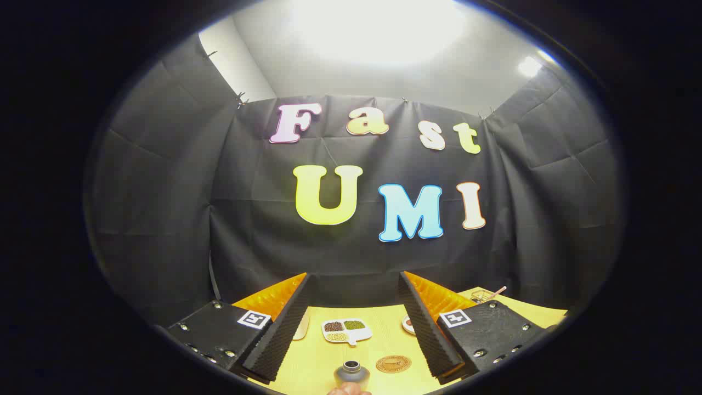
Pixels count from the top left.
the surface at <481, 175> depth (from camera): 89.8 centimetres
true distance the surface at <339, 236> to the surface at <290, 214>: 23.8 centimetres
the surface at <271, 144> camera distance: 79.6 centimetres
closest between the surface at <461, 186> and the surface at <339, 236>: The surface at <339, 236>
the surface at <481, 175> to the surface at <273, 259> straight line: 124.7 centimetres
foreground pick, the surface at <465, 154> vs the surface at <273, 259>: The surface at <273, 259>
